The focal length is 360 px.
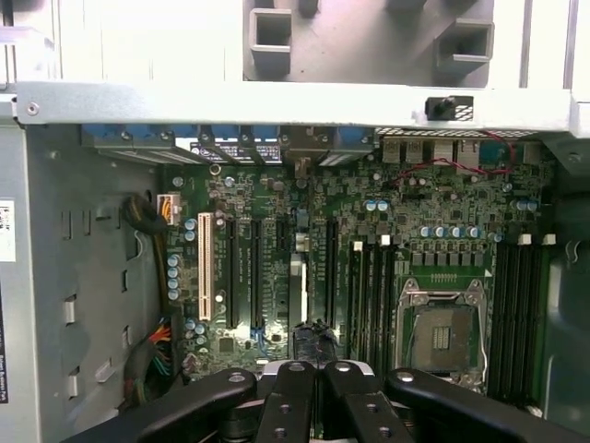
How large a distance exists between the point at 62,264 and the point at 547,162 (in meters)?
0.35

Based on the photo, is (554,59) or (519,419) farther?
(554,59)

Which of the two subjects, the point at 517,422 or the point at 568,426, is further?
the point at 568,426

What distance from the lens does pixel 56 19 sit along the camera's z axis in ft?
1.00

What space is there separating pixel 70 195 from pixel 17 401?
0.312ft

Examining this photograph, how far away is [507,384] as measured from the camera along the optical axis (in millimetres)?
310

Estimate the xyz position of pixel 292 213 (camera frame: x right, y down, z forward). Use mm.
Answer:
(-1, -10, 296)

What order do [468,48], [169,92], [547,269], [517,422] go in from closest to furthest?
[517,422] < [169,92] < [468,48] < [547,269]

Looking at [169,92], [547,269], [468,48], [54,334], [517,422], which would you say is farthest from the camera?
[547,269]

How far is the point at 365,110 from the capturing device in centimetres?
14.5

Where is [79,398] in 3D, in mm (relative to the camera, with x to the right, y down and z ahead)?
(-113, 91, 189)

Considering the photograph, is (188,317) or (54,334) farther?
(188,317)

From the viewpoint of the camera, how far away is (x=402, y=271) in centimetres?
30.3

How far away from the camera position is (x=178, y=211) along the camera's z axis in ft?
0.94

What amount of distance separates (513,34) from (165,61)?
0.30 m

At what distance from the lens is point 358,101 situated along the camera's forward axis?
0.473ft

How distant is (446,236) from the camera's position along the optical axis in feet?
0.98

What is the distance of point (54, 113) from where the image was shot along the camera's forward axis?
0.14m

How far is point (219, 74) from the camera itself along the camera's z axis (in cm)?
30.8

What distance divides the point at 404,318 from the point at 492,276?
0.274 feet

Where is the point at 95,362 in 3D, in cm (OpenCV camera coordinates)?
(-11.3, 7.8, 20.4)

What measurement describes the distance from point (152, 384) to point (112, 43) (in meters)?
0.28

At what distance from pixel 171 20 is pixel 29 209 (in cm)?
22.7
